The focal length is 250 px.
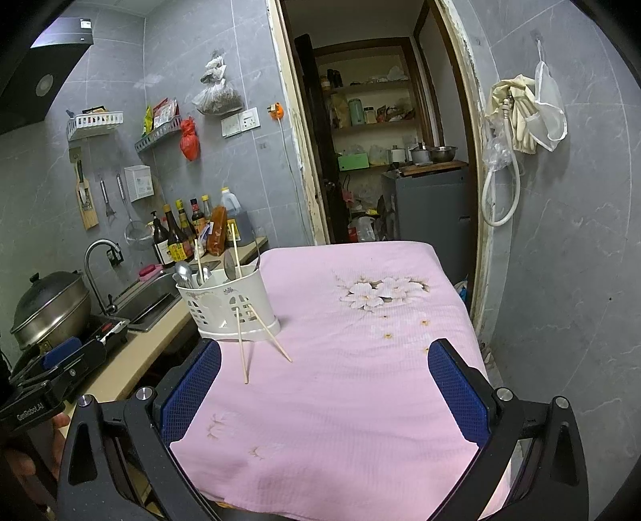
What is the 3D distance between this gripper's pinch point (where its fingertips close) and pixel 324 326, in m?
0.31

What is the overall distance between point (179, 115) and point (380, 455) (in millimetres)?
1313

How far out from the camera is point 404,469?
0.18 metres

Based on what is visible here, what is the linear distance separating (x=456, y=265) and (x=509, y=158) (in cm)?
84.0

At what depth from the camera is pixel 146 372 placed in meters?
0.40

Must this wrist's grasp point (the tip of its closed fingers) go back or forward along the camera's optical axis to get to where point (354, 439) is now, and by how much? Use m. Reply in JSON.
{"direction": "forward", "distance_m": 0.095}

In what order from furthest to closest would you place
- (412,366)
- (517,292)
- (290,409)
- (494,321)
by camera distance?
1. (494,321)
2. (517,292)
3. (412,366)
4. (290,409)

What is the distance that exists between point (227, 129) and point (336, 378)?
98.0cm

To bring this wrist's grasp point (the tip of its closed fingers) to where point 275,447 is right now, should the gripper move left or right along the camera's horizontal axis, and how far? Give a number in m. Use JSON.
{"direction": "left", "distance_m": 0.054}

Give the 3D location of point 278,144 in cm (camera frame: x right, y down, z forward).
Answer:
(-16.8, -48.6, 85.1)

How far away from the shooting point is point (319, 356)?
0.37 meters

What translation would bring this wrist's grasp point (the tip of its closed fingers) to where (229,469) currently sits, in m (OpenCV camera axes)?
(-0.101, 0.178, 0.056)

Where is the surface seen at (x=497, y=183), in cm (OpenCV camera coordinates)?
(68.0, -33.7, 73.2)

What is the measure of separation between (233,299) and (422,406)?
33.2 cm

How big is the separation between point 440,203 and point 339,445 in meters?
1.27

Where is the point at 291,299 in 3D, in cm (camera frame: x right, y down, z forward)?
(-6.9, 6.4, 54.6)

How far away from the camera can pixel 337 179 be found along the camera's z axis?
5.445ft

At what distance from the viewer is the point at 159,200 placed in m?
1.00

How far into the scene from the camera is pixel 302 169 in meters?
0.89

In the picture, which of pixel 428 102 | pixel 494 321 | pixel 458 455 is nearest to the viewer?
pixel 458 455

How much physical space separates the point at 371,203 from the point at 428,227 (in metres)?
0.92

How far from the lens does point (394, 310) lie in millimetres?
431

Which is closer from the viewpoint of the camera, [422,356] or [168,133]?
[422,356]

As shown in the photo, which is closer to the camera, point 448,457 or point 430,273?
point 448,457

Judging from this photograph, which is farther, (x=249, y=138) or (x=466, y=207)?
(x=466, y=207)

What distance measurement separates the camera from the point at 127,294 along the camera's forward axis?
2.518 feet

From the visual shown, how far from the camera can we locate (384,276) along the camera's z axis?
0.56m
